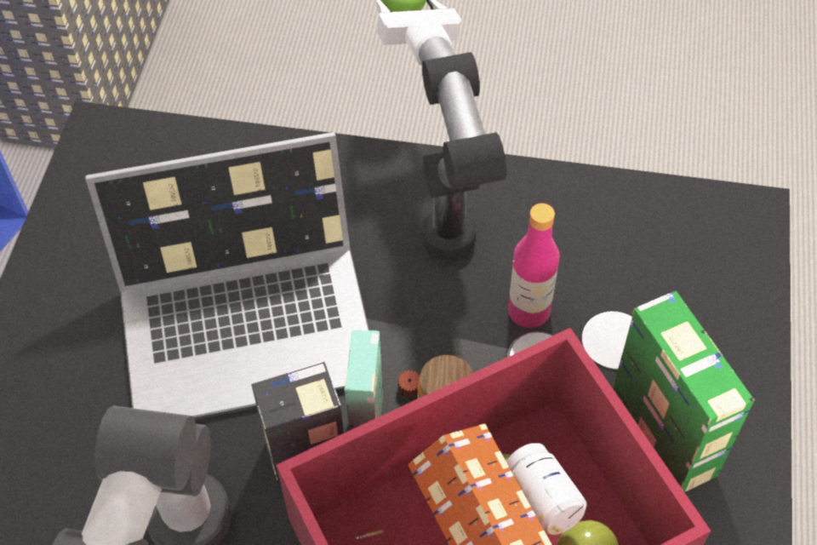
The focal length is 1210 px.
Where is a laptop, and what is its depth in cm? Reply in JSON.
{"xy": [230, 272], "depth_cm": 175.1}
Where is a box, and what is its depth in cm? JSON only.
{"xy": [297, 411], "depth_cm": 145.3}
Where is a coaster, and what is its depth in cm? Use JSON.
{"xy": [606, 338], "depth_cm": 169.2}
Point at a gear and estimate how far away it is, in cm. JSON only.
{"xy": [408, 384], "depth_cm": 163.5}
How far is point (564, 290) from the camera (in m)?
1.74
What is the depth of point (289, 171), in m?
1.66
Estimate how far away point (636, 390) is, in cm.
156.6
